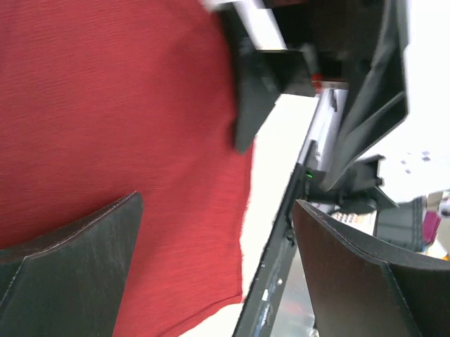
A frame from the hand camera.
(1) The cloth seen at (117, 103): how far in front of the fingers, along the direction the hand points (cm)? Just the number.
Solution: 4.3
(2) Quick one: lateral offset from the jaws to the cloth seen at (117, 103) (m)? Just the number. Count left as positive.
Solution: 0.053
